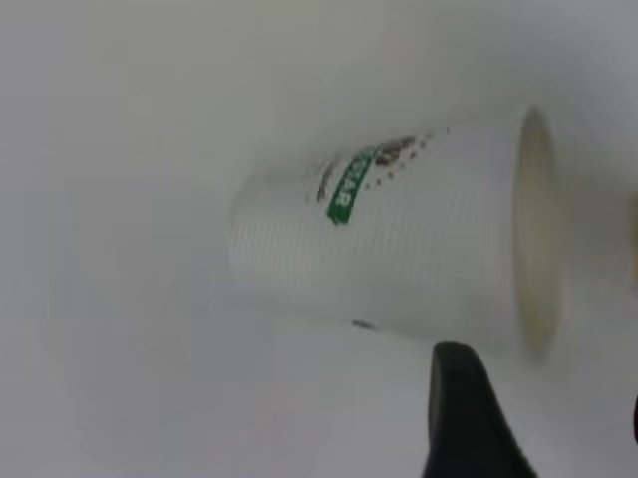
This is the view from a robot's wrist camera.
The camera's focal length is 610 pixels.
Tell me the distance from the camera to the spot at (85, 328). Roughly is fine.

37 centimeters.

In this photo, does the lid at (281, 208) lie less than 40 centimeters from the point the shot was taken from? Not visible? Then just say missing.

missing

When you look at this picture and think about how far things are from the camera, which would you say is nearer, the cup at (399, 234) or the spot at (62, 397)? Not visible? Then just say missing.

The cup at (399, 234).

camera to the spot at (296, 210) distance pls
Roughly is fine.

22 centimeters.

